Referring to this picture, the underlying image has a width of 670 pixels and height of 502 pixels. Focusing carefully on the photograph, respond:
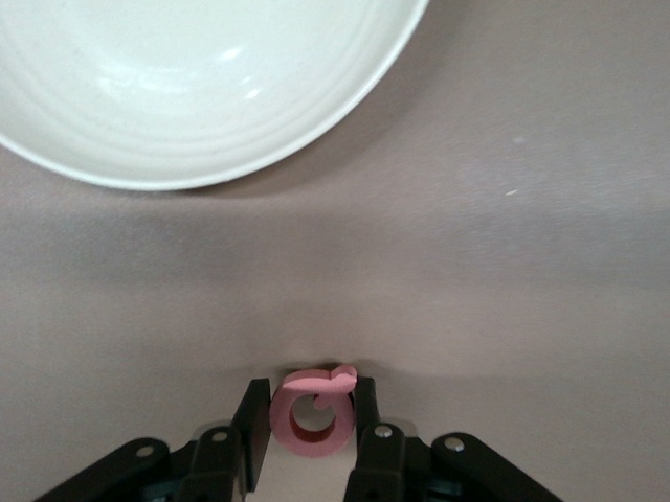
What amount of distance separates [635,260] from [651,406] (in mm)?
60

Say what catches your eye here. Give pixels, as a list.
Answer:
- pink ring-shaped letter (312, 421)

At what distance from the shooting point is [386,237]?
0.537 ft

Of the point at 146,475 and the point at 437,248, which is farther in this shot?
the point at 437,248

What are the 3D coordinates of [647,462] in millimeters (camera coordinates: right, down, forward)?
(127, 86, 165)

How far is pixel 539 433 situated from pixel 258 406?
11.7 centimetres

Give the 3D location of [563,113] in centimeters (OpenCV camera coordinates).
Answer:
(8.8, -5.4, 15.6)

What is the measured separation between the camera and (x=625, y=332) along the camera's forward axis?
6.35 inches

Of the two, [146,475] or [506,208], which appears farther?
[506,208]

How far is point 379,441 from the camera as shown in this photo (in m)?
0.11

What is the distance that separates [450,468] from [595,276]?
10.5cm

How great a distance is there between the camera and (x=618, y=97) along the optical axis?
0.15 meters

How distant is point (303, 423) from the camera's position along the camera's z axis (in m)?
0.17

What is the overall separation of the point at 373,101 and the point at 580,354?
0.13 metres

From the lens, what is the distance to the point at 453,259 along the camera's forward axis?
16.3cm

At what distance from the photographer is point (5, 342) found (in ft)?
0.58

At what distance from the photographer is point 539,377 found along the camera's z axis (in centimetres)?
16.5
